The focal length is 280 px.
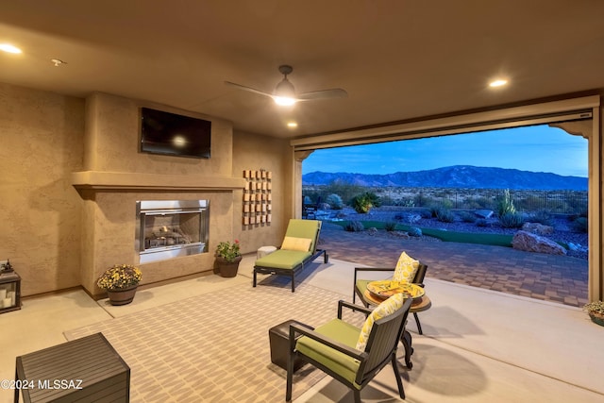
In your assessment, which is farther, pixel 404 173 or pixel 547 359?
pixel 404 173

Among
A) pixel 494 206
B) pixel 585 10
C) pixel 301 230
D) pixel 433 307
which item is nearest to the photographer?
pixel 585 10

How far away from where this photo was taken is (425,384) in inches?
85.5

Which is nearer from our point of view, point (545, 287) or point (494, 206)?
point (545, 287)

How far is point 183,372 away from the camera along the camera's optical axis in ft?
7.52

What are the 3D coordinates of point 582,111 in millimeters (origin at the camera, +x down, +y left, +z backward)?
(-1146, -3589, -3518)

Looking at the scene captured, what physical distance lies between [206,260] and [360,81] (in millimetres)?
3826

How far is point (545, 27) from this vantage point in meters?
2.15

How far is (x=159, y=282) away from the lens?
4355 mm

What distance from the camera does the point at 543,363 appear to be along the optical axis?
2.46 metres

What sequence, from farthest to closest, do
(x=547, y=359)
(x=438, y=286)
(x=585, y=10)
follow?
(x=438, y=286) → (x=547, y=359) → (x=585, y=10)

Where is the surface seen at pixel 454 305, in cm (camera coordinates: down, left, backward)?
(141, -207, -373)

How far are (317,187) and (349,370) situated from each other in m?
13.8

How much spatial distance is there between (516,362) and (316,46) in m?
3.37

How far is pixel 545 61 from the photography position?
272cm

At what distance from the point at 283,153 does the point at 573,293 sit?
20.0 feet

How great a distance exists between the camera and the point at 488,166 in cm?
1508

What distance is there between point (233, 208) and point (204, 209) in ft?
3.75

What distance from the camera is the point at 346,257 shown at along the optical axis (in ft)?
21.4

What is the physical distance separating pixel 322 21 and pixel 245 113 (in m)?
2.91

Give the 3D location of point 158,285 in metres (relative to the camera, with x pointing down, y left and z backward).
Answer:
(1.32, 2.27, -4.33)

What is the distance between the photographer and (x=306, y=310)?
3.47 metres

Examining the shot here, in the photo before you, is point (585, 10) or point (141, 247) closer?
point (585, 10)
